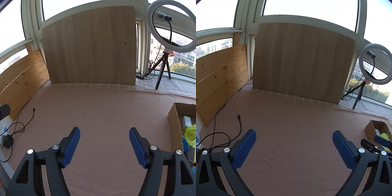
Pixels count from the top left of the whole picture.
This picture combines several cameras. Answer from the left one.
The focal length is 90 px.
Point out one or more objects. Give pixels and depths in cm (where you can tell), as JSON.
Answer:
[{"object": "box", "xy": [173, 119], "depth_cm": 21.6}, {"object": "ring light", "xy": [173, 25]}, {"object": "small white block", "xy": [186, 120]}]

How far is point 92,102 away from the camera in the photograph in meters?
0.389

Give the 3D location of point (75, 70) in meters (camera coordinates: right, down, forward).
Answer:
(-0.125, -0.156, 0.499)

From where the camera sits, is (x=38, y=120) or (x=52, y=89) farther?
(x=52, y=89)

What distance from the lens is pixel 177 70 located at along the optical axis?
1.435 ft

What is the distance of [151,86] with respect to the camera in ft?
1.355

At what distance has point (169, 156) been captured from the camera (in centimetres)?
5.3

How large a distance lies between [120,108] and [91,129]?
13.0cm

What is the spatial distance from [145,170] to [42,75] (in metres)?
0.789

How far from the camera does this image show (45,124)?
0.335 meters

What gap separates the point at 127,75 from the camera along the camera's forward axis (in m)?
0.429

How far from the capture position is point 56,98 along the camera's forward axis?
0.455 meters

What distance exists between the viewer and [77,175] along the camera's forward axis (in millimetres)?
181

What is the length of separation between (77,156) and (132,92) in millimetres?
340

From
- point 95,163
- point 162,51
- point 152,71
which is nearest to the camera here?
point 95,163

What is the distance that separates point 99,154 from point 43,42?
0.683 meters

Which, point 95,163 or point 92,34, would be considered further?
point 92,34

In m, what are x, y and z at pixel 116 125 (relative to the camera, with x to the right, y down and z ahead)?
(0.059, 0.089, 0.289)
